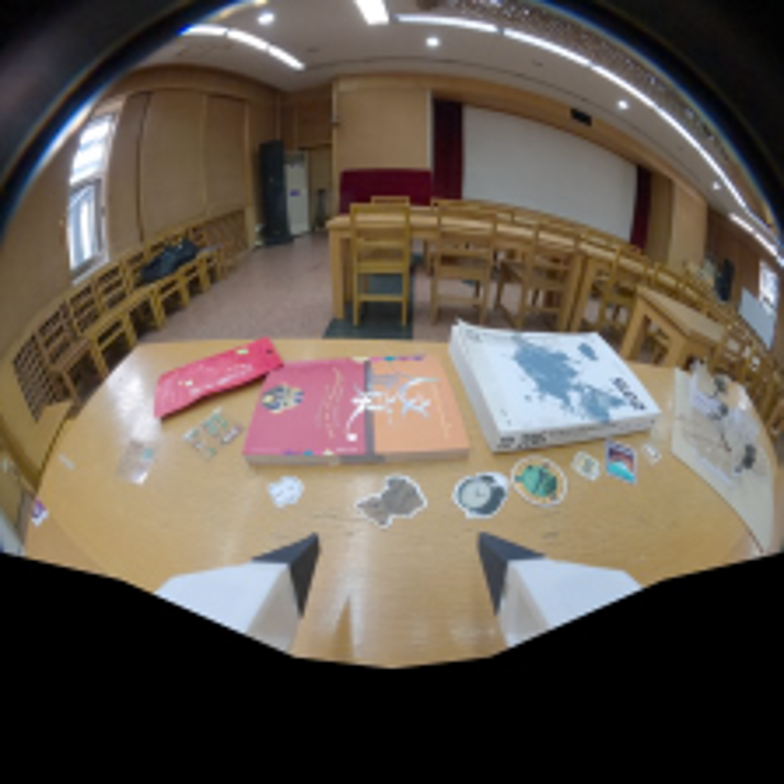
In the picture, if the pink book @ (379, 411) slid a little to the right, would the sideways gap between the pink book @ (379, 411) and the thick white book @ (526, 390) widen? No.
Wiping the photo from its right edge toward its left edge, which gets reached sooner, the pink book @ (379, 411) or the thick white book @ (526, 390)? The thick white book.
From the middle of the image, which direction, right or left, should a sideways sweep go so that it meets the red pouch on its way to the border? Left.
